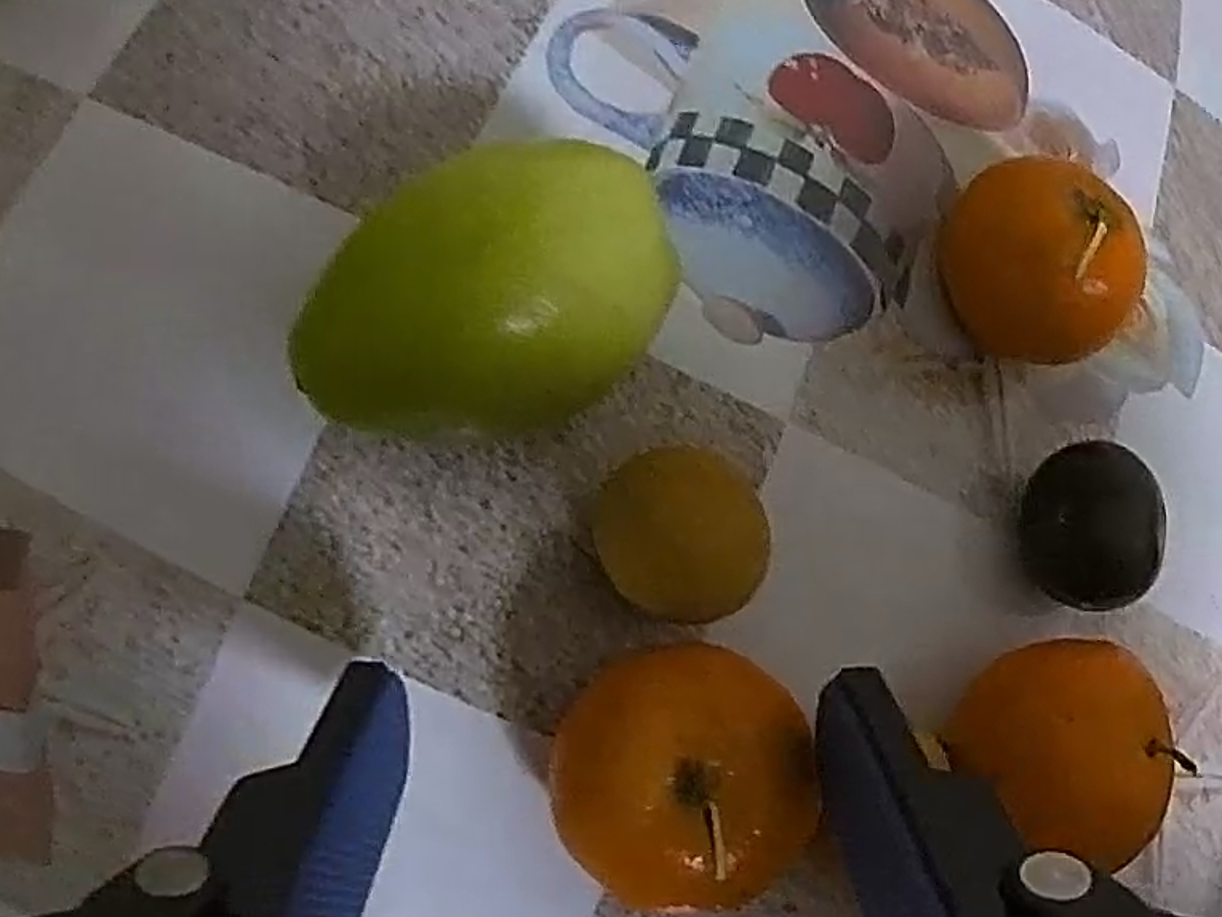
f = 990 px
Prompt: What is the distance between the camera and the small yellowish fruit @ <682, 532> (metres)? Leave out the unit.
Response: 0.133

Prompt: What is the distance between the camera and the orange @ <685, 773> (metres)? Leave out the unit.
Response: 0.117

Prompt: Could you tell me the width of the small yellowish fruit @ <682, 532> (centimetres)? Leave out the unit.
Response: 2.5

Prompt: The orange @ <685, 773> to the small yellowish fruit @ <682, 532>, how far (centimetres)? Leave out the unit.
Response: 3.3

